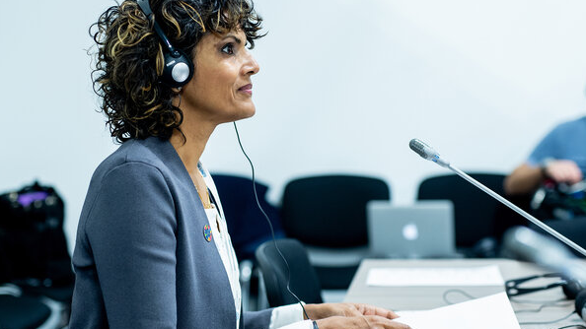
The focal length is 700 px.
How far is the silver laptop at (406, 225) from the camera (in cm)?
250.4
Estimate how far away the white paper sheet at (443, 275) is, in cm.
194.1
